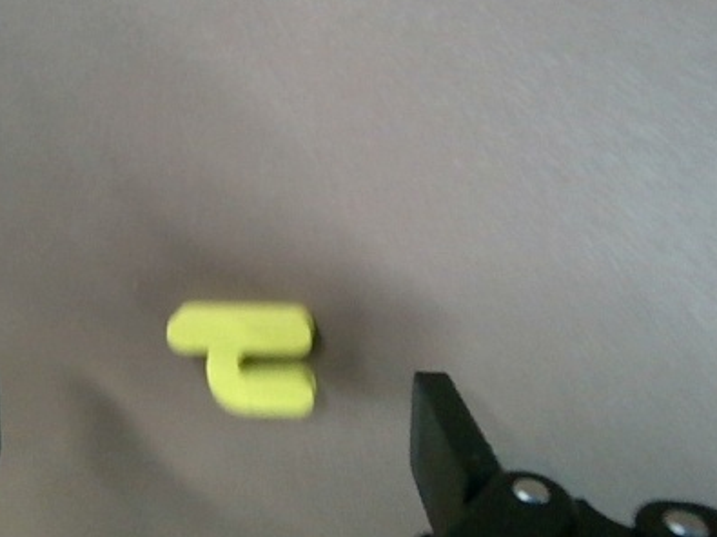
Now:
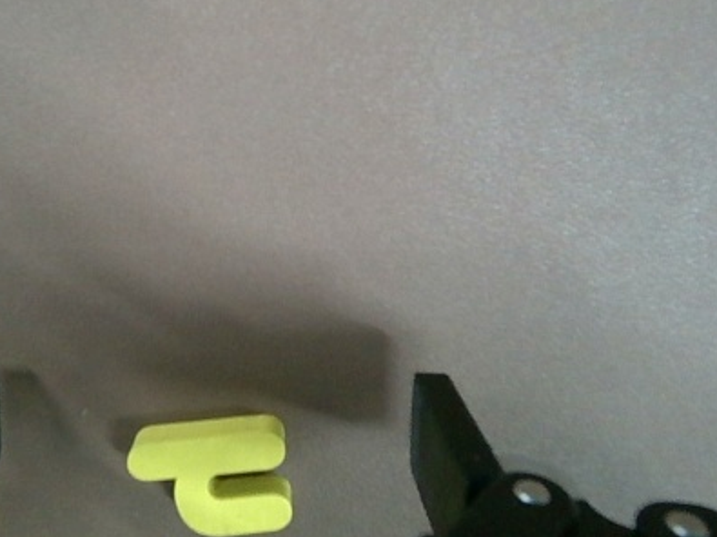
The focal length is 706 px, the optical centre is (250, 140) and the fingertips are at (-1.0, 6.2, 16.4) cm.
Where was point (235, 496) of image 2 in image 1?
[261, 379]
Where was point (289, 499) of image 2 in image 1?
[312, 391]
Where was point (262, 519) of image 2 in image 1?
[285, 406]
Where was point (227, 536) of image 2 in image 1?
[251, 417]
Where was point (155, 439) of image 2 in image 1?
[193, 313]
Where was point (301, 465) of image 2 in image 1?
[329, 365]
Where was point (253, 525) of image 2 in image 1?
[276, 410]
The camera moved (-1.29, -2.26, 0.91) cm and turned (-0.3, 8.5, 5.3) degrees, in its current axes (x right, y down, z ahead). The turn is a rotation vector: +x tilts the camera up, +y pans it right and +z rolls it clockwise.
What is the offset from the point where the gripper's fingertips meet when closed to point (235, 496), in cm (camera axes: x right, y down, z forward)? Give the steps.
In image 1: (261, 379)
Lens distortion: small
With the camera's turn undone = (261, 379) rotated by (0.3, -8.5, -5.3) degrees = (178, 379)
Disparity in y = 379 - 496 = -117 px
Pixels from centre = 379 - 140 = 239 px
Depth = (focal length · move down - pixels from centre · move ahead) / disparity = (706 · (-2.26) - 239 · 0.91) / (-117) = (-1595.56 - 217.49) / (-117) = -1813.05 / (-117) = 15.5 cm
Right of the camera = (x - centre x) · depth / focal length = (235 - 250) · 15.5 / 706 = -0.3 cm
Down from the camera = (y - centre y) · depth / focal length = (496 - 140) · 15.5 / 706 = 7.8 cm
From the fingertips = (right, down, depth) - fingertips = (-0.3, 7.8, 15.5) - (-1.0, 6.2, 16.4) = (0.7, 1.6, -0.9) cm
Between the fingers? maybe
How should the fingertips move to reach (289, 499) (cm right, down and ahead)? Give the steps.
In image 1: (312, 391)
Lens distortion: small
With the camera's turn undone = (312, 391) rotated by (0.3, -8.5, -5.3) degrees = (230, 384)
Disparity in y = 384 - 499 = -115 px
Pixels from centre = 384 - 140 = 244 px
Depth = (focal length · move down - pixels from centre · move ahead) / disparity = (706 · (-2.26) - 244 · 0.91) / (-115) = (-1595.56 - 222.04) / (-115) = -1817.6 / (-115) = 15.8 cm
Right of the camera = (x - centre x) · depth / focal length = (289 - 250) · 15.8 / 706 = 0.9 cm
Down from the camera = (y - centre y) · depth / focal length = (499 - 140) · 15.8 / 706 = 8.0 cm
From the fingertips = (right, down, depth) - fingertips = (0.9, 8.0, 15.8) - (-1.0, 6.2, 16.4) = (1.9, 1.8, -0.6) cm
Between the fingers? no
